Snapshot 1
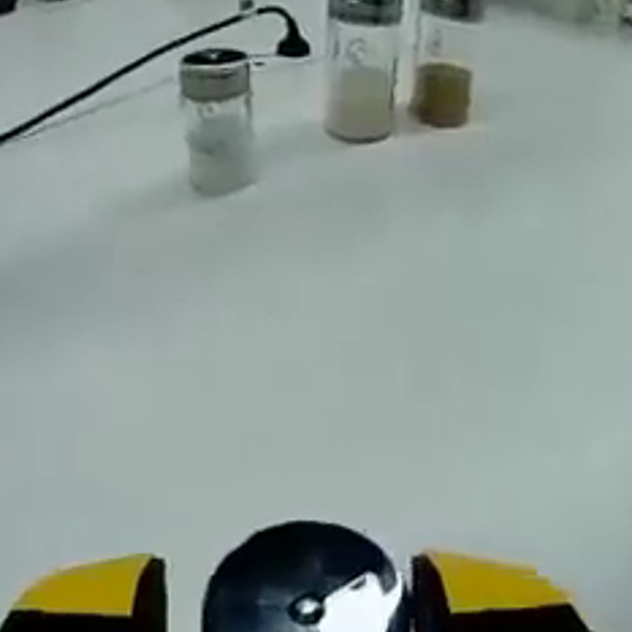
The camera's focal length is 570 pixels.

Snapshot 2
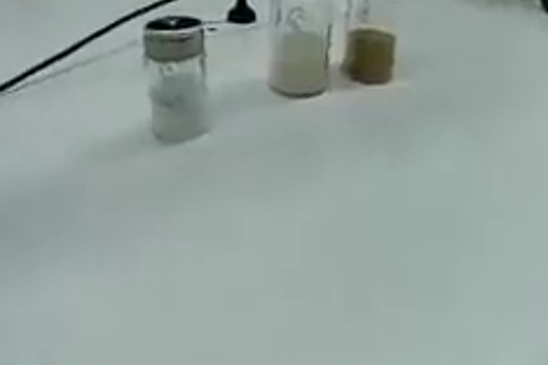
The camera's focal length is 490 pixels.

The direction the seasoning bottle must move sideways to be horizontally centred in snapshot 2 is right.
